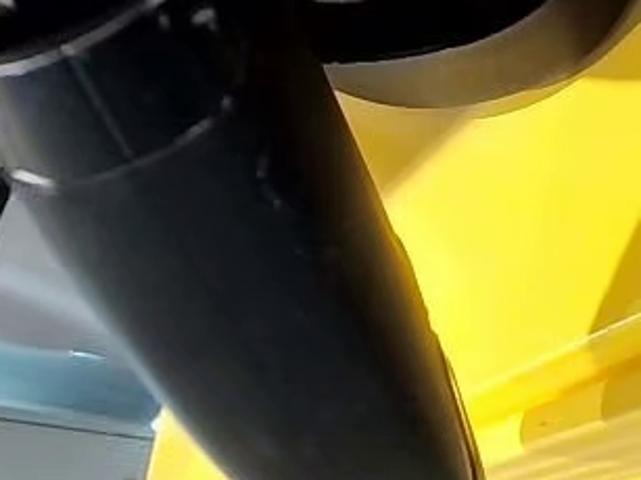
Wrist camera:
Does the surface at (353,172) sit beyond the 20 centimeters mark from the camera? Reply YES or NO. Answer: NO
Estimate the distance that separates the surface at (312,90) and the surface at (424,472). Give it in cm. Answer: about 5.0 centimeters
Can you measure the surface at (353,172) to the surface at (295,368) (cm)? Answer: about 2.2 centimeters
